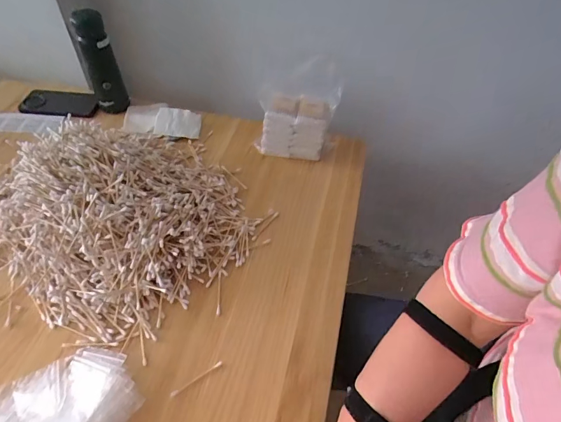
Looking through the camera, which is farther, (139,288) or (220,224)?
(220,224)

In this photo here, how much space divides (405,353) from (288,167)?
1.257 ft

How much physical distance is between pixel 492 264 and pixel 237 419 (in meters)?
0.323

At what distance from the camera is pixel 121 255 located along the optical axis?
0.497 metres

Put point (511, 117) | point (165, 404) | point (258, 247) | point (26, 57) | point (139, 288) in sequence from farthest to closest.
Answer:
point (26, 57) → point (511, 117) → point (258, 247) → point (139, 288) → point (165, 404)

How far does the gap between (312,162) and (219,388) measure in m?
0.377

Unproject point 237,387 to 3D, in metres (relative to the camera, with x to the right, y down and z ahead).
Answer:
(-0.051, 0.210, 0.445)

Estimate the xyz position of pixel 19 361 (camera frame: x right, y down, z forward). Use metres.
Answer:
(-0.317, 0.183, 0.452)

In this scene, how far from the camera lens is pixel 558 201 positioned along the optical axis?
0.232 metres

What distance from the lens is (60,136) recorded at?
55.9 centimetres

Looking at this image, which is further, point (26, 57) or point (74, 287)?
point (26, 57)

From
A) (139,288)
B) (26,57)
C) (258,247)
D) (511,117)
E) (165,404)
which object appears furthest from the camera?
(26,57)

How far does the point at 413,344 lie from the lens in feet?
1.107

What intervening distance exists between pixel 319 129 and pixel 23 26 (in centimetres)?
64.3

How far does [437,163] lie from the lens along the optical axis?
0.708 metres

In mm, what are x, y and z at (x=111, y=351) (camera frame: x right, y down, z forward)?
(-205, 170, 453)

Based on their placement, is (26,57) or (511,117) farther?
(26,57)

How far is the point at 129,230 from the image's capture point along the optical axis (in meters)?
0.513

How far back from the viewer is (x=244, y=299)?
0.511 meters

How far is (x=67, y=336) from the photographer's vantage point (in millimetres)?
472

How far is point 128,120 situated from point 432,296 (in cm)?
59.2

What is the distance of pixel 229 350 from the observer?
470 millimetres

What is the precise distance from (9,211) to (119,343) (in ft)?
0.823
